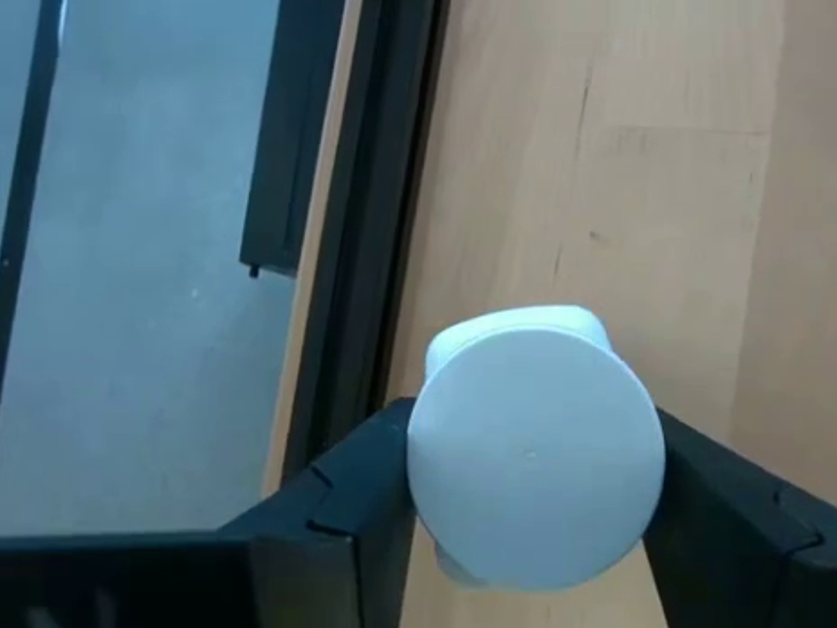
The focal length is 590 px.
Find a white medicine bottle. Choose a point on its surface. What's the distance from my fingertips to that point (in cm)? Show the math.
Where the fingertips would meet: at (535, 431), depth: about 11.0 cm
White medicine bottle: at (533, 450), depth: about 9.5 cm
Forward = object depth - fingertip depth = 9.5 - 11.0 = -1.5 cm
Right of the fingertips: about -0.2 cm
Down from the fingertips: about 0.0 cm
Straight-line distance = sqrt(forward^2 + right^2 + down^2) = sqrt((-1.5)^2 + (-0.2)^2 + 0.0^2) = 1.5 cm
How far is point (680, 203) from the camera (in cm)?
17.5
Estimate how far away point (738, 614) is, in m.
0.066
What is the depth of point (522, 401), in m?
0.095
